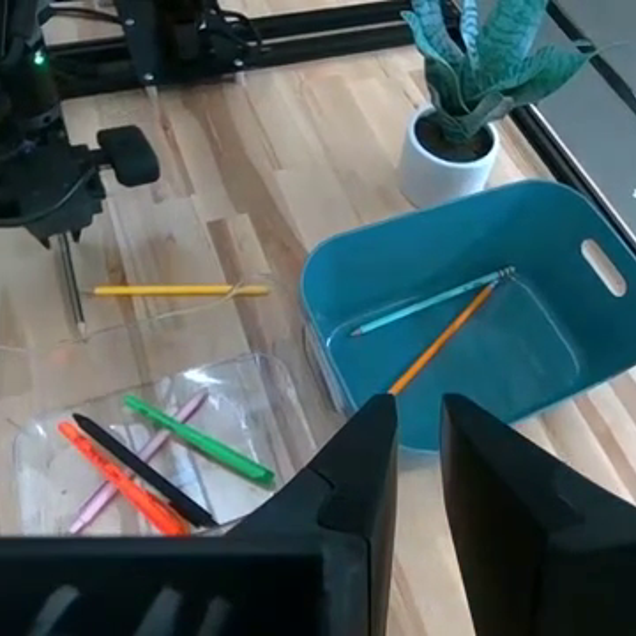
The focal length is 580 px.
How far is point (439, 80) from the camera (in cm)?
55.8
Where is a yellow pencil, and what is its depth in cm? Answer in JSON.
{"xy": [106, 290], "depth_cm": 53.5}
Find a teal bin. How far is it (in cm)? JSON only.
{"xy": [559, 334], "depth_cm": 57.4}
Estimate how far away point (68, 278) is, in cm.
53.9
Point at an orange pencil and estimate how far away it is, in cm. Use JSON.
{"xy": [161, 518], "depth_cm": 44.1}
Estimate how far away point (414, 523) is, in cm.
47.0
